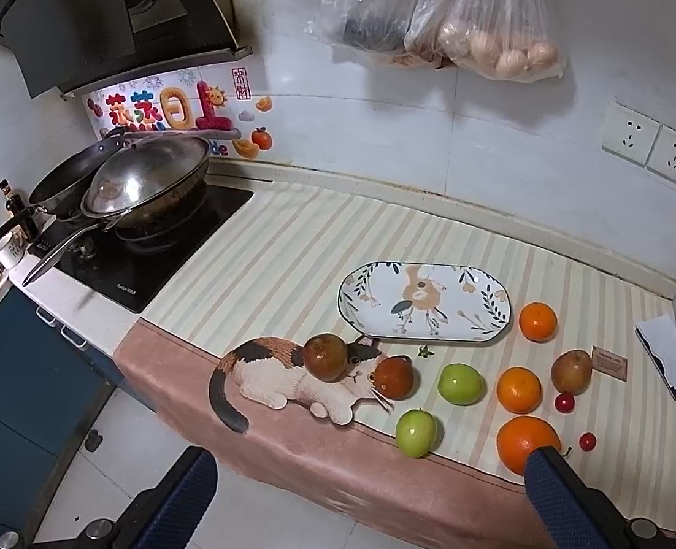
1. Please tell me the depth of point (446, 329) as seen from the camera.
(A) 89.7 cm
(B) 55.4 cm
(B)
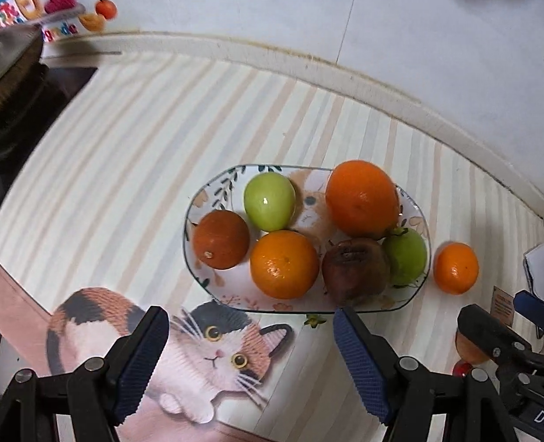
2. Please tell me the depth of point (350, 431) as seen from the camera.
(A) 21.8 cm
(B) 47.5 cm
(A)
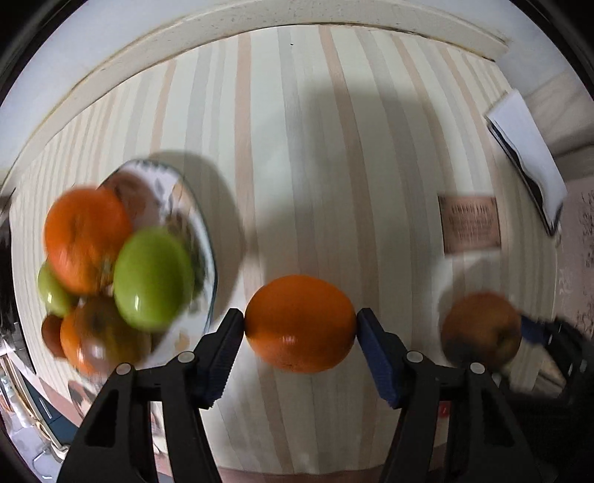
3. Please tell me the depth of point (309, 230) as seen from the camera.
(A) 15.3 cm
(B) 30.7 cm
(A)
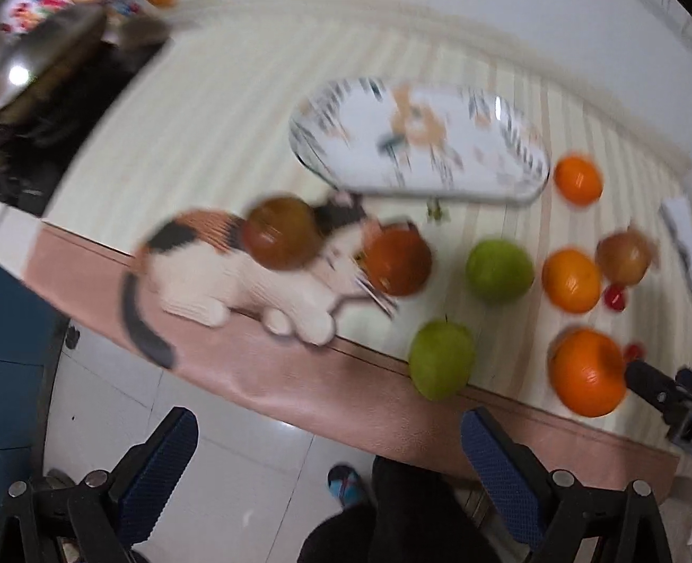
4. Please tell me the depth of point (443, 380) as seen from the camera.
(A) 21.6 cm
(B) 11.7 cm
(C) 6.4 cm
(A)
